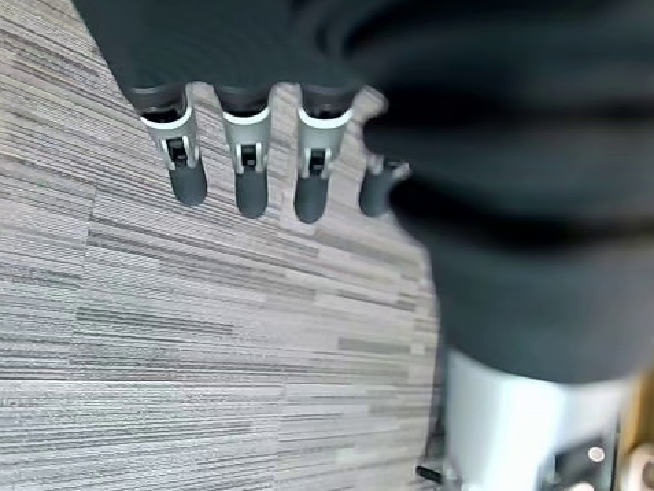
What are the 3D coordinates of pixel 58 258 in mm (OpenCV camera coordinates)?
(-336, 17, 520)

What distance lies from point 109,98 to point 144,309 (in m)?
0.287

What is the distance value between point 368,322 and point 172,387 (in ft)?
1.485

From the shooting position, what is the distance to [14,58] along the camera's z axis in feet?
1.619

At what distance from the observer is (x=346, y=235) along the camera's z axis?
876 millimetres

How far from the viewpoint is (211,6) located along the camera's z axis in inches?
2.50

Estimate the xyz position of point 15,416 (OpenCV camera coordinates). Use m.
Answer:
(-0.377, 0.207, 0.483)

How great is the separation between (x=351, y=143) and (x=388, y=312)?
38.7 cm

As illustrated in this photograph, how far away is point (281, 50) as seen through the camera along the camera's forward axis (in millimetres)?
70

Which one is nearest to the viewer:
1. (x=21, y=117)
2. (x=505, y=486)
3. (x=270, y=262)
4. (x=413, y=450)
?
(x=505, y=486)

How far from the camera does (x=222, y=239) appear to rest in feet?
2.238

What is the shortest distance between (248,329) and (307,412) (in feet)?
0.739

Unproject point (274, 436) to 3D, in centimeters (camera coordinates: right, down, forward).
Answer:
(-9.6, 35.4, 75.2)

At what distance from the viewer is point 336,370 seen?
860 millimetres

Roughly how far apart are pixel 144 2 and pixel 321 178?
8.6 centimetres

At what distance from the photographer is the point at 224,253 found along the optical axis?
2.244 feet

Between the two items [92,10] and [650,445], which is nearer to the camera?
[92,10]

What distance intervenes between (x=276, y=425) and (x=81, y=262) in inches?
17.28

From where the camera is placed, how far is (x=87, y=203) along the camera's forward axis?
54.3cm

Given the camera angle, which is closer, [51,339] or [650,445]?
[51,339]

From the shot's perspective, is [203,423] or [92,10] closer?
[92,10]

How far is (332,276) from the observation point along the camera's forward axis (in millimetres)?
851

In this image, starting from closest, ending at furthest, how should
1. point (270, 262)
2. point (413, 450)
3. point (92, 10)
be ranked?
point (92, 10)
point (270, 262)
point (413, 450)
